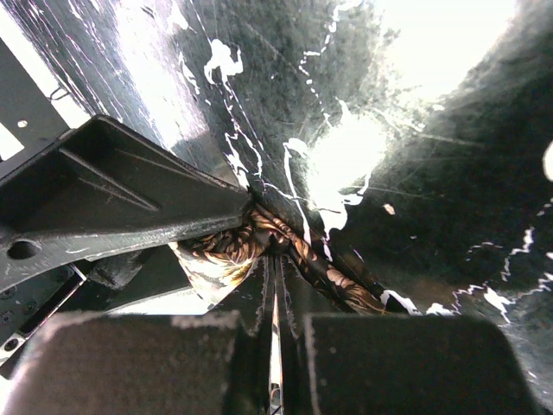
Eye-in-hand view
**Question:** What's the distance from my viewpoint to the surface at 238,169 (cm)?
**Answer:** 13.2 centimetres

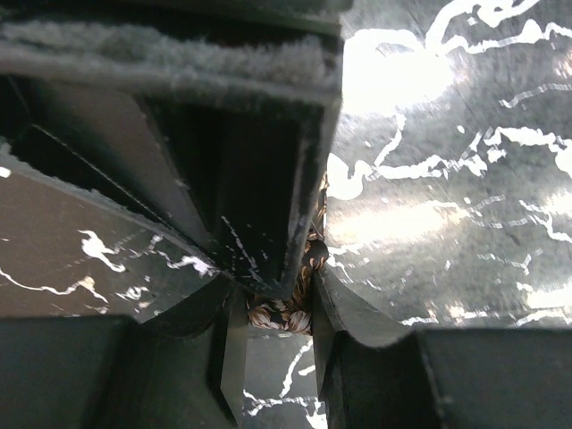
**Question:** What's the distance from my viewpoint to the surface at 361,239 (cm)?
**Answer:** 15.7 centimetres

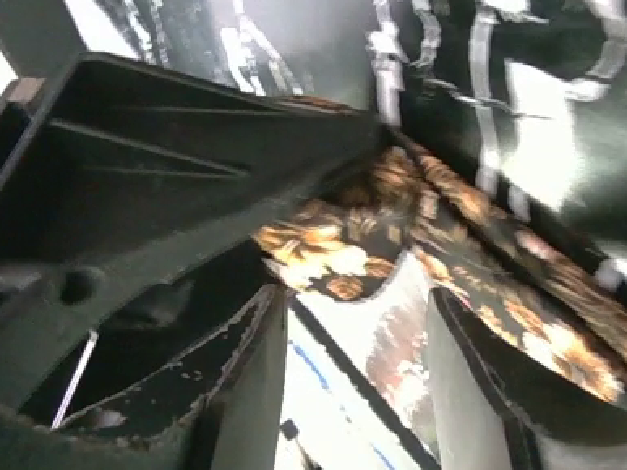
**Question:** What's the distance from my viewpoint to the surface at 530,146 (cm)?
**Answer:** 11.9 centimetres

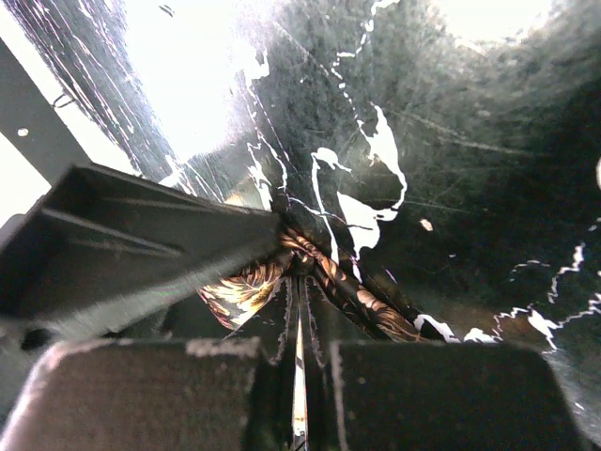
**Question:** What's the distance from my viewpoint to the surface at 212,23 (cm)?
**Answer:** 8.9 centimetres

